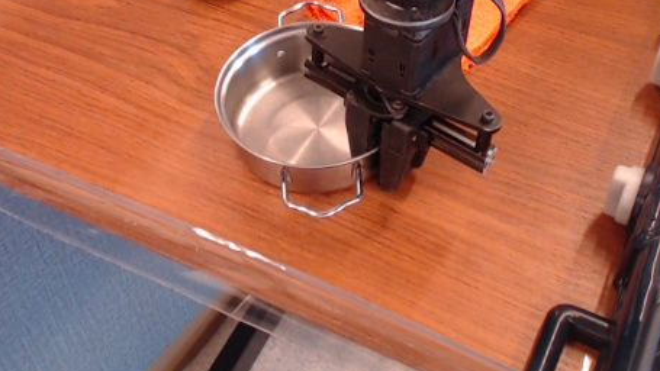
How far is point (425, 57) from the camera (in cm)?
37.3
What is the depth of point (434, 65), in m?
0.385
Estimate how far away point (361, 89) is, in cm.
40.5
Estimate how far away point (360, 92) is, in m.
0.404
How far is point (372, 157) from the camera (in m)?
0.425
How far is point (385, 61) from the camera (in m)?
0.377
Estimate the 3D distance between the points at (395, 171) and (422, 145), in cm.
1.9
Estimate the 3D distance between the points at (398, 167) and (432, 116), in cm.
3.0
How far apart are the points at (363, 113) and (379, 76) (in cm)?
2.4
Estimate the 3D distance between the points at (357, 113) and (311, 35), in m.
0.043
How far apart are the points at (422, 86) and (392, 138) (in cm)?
2.9
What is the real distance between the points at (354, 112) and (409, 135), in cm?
3.1
